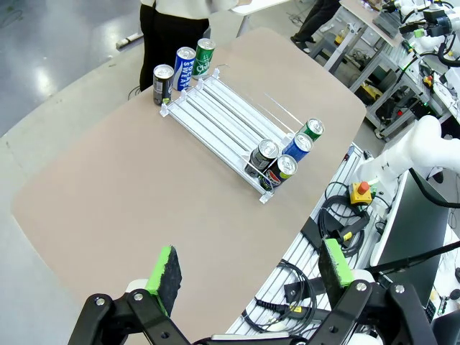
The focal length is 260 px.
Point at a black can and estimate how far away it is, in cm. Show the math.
Position in the image: (264, 154)
Edges: (253, 150), (268, 165)
Size in the image = sqrt((268 - 253)^2 + (165 - 150)^2) = 21 px
True size: about 5.1 cm
Distance from the camera = focal length * true size / size in the image = 260 * 5.1 / 21 = 63.1 cm
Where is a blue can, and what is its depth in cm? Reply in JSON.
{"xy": [185, 54], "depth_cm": 64.8}
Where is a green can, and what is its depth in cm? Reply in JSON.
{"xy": [205, 48], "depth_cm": 68.0}
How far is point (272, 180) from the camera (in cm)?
62.9
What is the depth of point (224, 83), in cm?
81.2
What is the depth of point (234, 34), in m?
2.381
